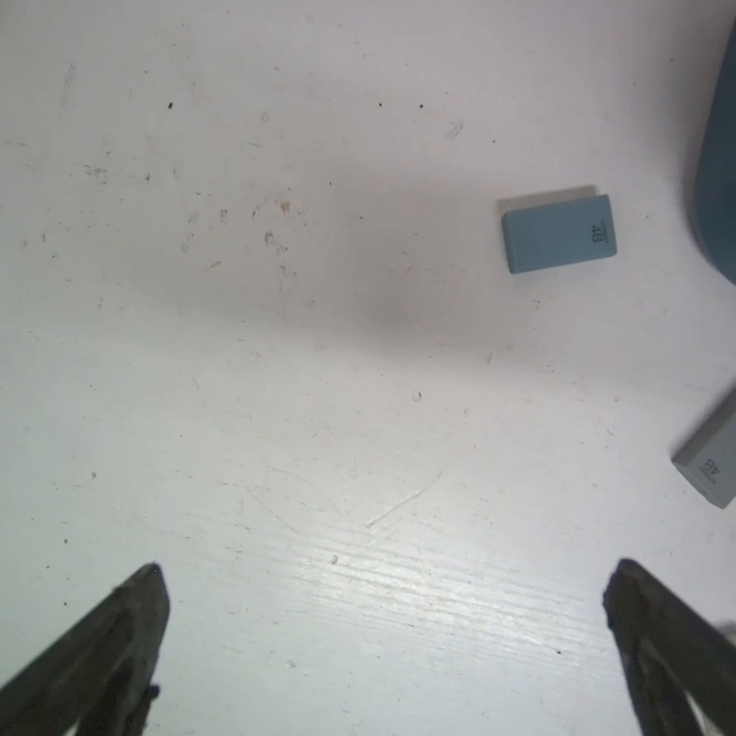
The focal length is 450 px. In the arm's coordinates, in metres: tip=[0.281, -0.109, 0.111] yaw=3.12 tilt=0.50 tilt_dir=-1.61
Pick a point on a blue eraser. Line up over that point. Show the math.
Blue eraser: pixel (558, 235)
Going straight down, the gripper lands at: (387, 465)
Error right in the image ≈ 0.072 m
Error up in the image ≈ 0.093 m
Image right, in the arm's axes = (cos(yaw), sin(yaw)) = (cos(3.12), sin(3.12)) = (-1.000, 0.022)
Image up, in the arm's axes = (-sin(yaw), cos(yaw)) = (-0.022, -1.000)
Move = error right * image right + error up * image up = 0.072 * (-1.000, 0.022) + 0.093 * (-0.022, -1.000) = (-0.074, -0.091) m
Target = tip + move = (0.281, -0.109) + (-0.074, -0.091) = (0.207, -0.200) m
Distance to move = sqrt((-0.074)^2 + (-0.091)^2) = 0.117 m
Lined up before moving (within 0.02 m)? 0.117 >= 0.02, so no
